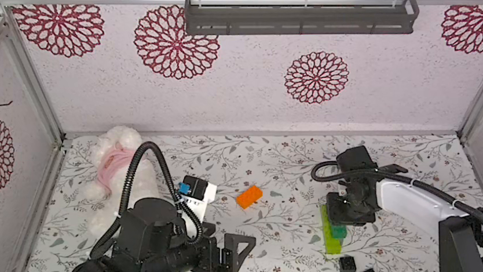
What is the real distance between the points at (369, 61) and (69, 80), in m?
0.782
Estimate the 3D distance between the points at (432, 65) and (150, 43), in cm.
72.3
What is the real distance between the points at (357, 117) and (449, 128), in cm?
27.7
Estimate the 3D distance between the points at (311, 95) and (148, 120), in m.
0.469
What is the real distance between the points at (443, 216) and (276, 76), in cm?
67.0
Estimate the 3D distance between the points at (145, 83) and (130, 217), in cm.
68.8
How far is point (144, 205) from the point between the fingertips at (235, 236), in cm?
21.1
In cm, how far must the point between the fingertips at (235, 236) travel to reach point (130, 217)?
23.7
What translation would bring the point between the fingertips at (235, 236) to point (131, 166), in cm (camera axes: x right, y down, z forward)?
-12.7, -11.5, -18.8
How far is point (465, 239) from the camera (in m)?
0.544
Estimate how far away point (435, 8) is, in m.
0.993
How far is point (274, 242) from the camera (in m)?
1.015
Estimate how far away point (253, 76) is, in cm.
113.8
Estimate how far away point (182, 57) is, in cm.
109.3
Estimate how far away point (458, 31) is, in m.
1.038
